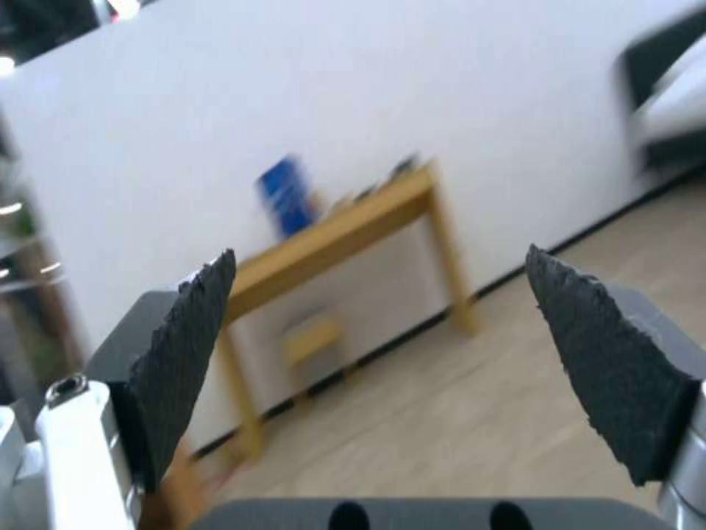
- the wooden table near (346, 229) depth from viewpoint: 195.4 centimetres
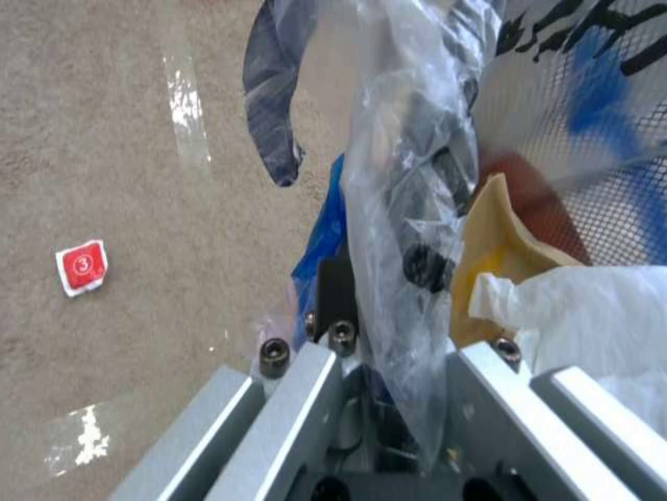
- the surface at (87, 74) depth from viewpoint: 46.2 centimetres
